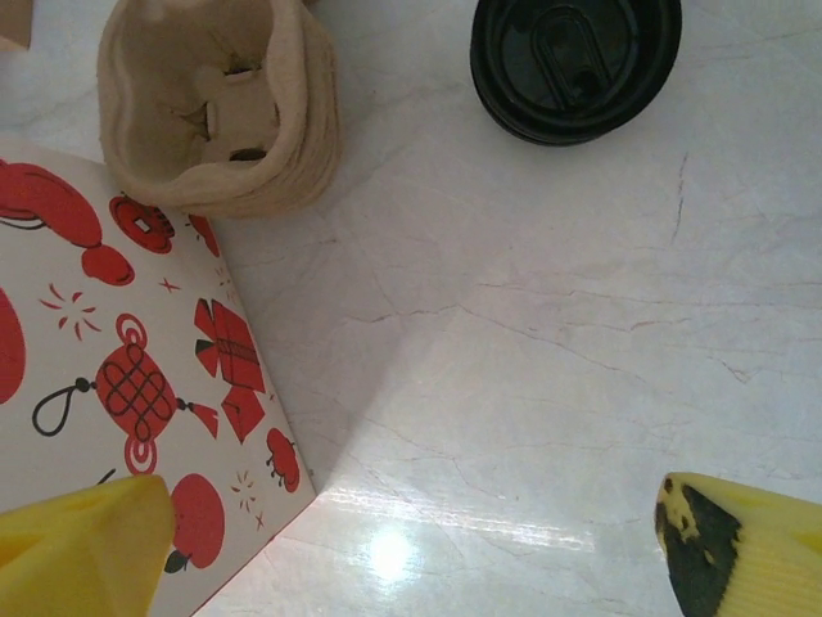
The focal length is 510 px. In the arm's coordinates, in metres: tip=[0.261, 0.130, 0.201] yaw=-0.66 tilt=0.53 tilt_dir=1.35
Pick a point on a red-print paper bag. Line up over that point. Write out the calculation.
Red-print paper bag: at (116, 372)
Spot straight below the gripper: (495, 378)
Error right in the image ≈ -0.131 m
Error up in the image ≈ 0.015 m
Image right, in the arm's axes = (cos(yaw), sin(yaw)) = (cos(-0.66), sin(-0.66)) = (0.790, -0.613)
Image up, in the arm's axes = (-sin(yaw), cos(yaw)) = (0.613, 0.790)
Move = error right · image right + error up · image up = -0.131 · (0.790, -0.613) + 0.015 · (0.613, 0.790) = (-0.094, 0.092) m
Goal = tip + move = (0.261, 0.130) + (-0.094, 0.092) = (0.167, 0.222) m
Distance to move = √((-0.094)² + 0.092²) = 0.132 m
Lined up to begin with (within 0.02 m)? 0.132 ≥ 0.02, so no
